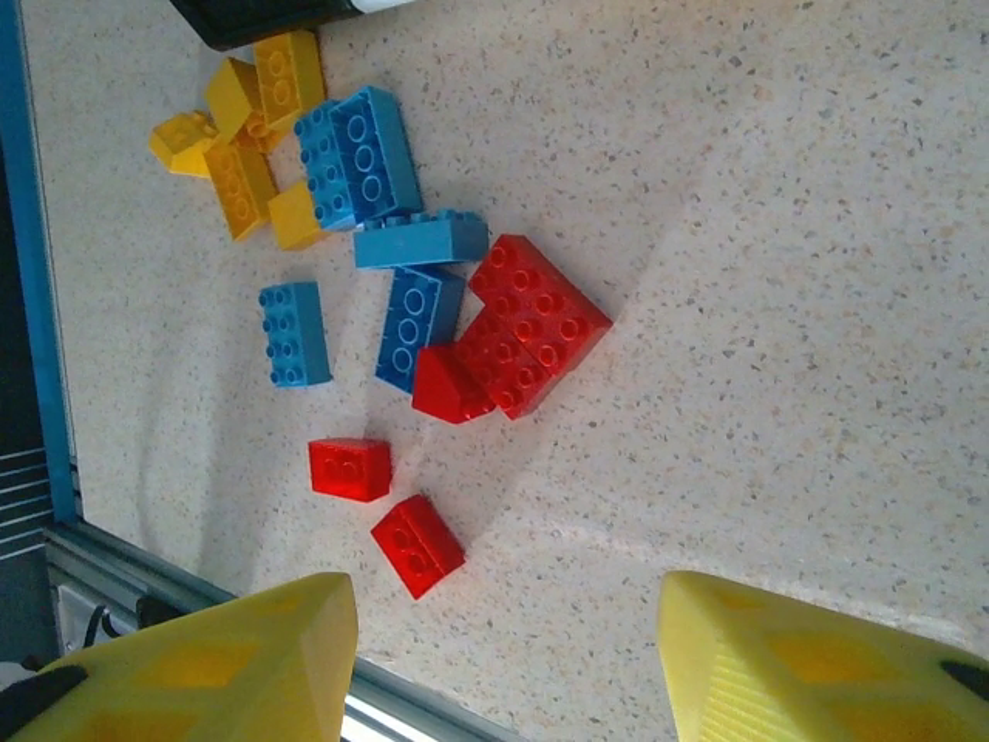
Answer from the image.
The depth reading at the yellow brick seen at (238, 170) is 0.373 metres.
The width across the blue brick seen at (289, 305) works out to 0.036 metres.
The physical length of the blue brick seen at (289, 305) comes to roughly 0.061 metres.
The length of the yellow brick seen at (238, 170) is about 0.053 metres.
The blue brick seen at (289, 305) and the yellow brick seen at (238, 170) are 0.091 metres apart.
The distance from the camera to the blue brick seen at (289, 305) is 0.366 metres.
